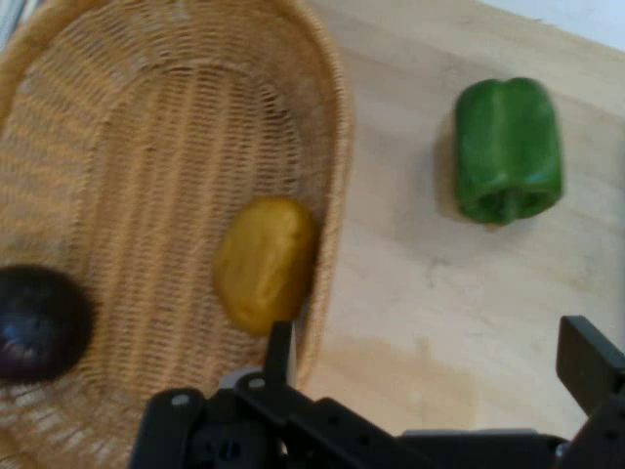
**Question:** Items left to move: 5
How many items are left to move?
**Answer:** There are 5 items left to move.

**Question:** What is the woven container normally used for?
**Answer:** Holding or carrying things

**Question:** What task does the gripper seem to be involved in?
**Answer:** Moving produce into or out of a basket

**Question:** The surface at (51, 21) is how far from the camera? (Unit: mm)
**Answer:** 416 millimeters

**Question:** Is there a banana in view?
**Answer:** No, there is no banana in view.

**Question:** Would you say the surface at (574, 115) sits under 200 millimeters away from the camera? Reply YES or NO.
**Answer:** NO

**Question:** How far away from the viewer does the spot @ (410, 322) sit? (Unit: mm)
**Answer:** 397 millimeters

